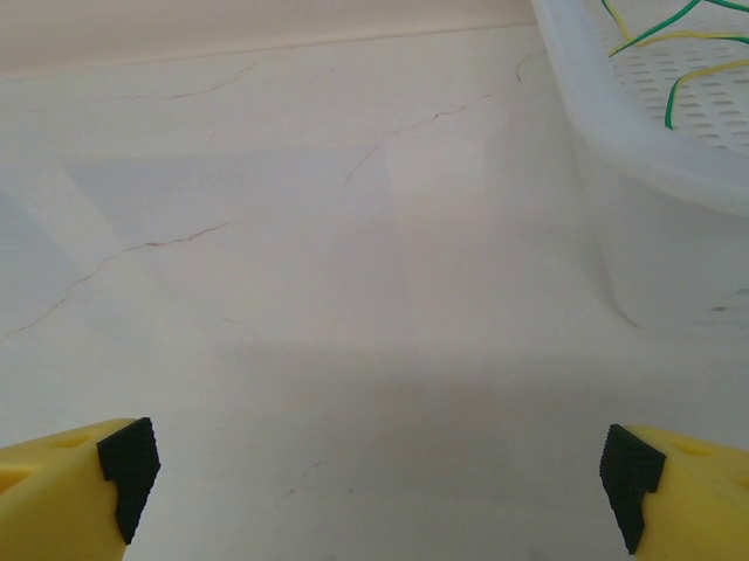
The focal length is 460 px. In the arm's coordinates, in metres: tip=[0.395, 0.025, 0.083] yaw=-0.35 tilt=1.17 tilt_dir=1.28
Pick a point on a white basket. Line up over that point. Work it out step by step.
White basket: at (667, 189)
Going straight down, the gripper lands at: (408, 525)
Error right in the picture ≈ 0.059 m
Error up in the picture ≈ 0.036 m
Picture right, in the arm's axes = (cos(yaw), sin(yaw)) = (cos(-0.35), sin(-0.35)) = (0.939, -0.343)
Picture up, in the arm's axes = (-sin(yaw), cos(yaw)) = (0.343, 0.939)
Move = error right · picture right + error up · picture up = 0.059 · (0.939, -0.343) + 0.036 · (0.343, 0.939) = (0.068, 0.014) m
Target = tip + move = (0.395, 0.025) + (0.068, 0.014) = (0.463, 0.039) m
Distance to move = √(0.068² + 0.014²) = 0.069 m
Lined up before the move (within 0.02 m)? 0.069 ≥ 0.02, so no
